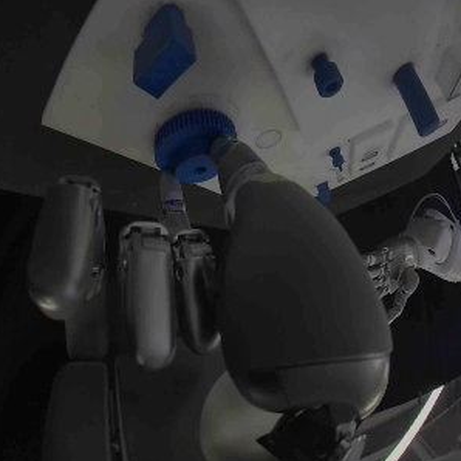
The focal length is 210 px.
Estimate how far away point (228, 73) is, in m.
0.103
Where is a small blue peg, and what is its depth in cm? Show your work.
Position in the image: (327, 76)
Endpoints: (316, 56), (335, 93)
Size in the image = sqrt((335 - 316)^2 + (93 - 56)^2) = 42 px
True size ≈ 1.7 cm
Distance from the camera = focal length * true size / size in the image = 210 * 1.7 / 42 = 8.5 cm
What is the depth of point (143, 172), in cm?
17.9
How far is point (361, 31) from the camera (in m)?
0.072
